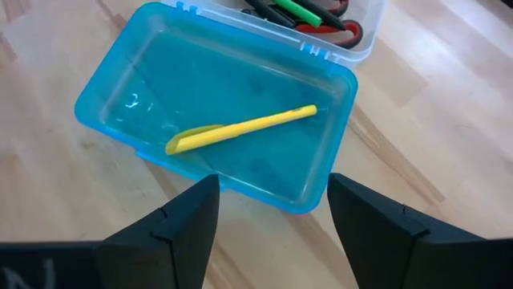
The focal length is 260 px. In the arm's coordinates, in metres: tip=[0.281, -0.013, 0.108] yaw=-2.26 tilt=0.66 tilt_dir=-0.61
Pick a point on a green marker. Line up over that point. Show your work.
Green marker: pixel (300, 12)
Going straight down, the gripper lands at: (277, 207)
Error right in the image: about 0.027 m
Error up in the image: about 0.188 m
Image right, in the arm's axes = (cos(yaw), sin(yaw)) = (cos(-2.26), sin(-2.26)) = (-0.636, -0.772)
Image up, in the arm's axes = (-sin(yaw), cos(yaw)) = (0.772, -0.636)
Move = error right * image right + error up * image up = 0.027 * (-0.636, -0.772) + 0.188 * (0.772, -0.636) = (0.128, -0.140) m
New position = tip + move = (0.281, -0.013) + (0.128, -0.140) = (0.409, -0.153) m
Length of the move = sqrt(0.128^2 + (-0.140)^2) = 0.190 m
Already lined up (within 0.02 m)? 0.190 >= 0.02, so no
